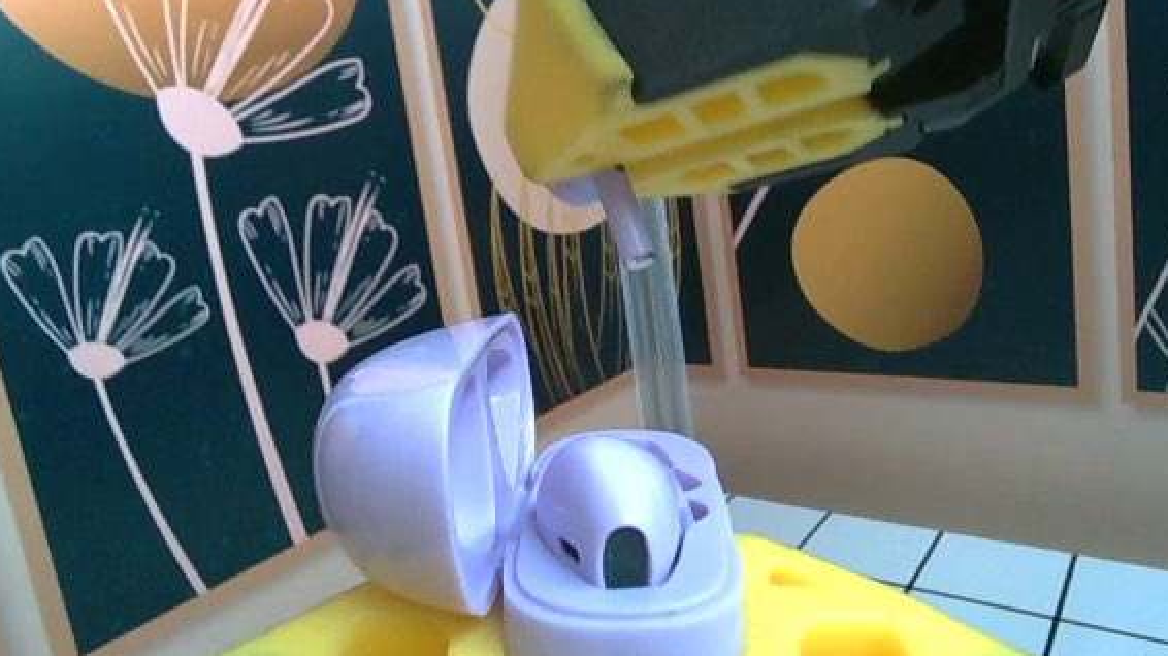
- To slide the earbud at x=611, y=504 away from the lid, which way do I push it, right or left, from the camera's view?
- Right
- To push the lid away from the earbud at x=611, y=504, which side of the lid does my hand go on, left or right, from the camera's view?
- Right
